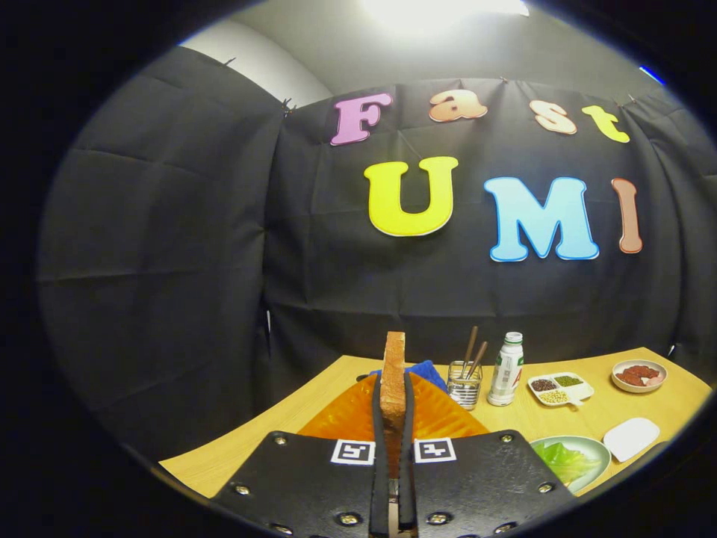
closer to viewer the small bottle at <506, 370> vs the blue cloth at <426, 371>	small bottle
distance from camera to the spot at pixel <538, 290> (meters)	0.58
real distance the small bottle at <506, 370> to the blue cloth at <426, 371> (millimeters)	182
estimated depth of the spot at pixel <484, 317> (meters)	0.64
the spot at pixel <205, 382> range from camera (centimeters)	66
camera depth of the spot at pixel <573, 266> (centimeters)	53
